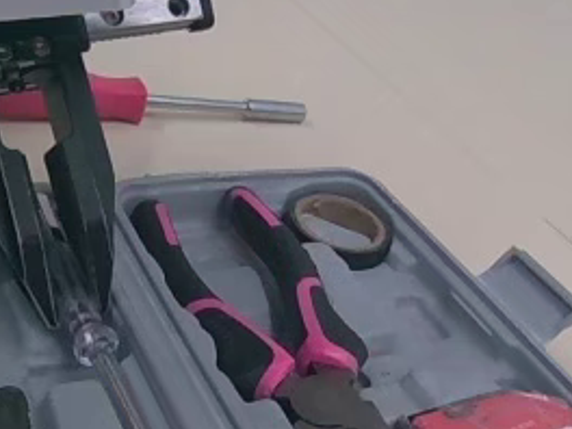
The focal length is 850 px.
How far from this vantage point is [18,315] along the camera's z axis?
0.817 feet

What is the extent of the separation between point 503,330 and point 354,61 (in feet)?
0.91

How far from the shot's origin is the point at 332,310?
27.7 cm

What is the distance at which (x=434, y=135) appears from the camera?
48.1 cm

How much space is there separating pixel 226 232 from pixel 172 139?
0.306 feet

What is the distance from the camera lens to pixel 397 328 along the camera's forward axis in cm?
29.0

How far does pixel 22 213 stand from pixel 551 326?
191 millimetres

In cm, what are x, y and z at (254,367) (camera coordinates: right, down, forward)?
(-1.0, 4.5, 24.7)

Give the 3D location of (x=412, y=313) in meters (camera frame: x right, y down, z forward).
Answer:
(0.045, 0.036, 0.305)

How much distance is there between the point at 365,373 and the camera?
26.7 centimetres

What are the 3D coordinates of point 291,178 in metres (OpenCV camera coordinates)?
(0.002, -0.014, 0.353)

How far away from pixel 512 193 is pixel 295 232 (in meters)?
0.17

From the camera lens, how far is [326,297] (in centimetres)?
28.2

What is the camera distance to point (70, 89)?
0.25 meters

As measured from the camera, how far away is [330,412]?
0.792ft

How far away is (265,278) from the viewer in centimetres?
29.9

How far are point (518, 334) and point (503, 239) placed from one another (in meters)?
0.10
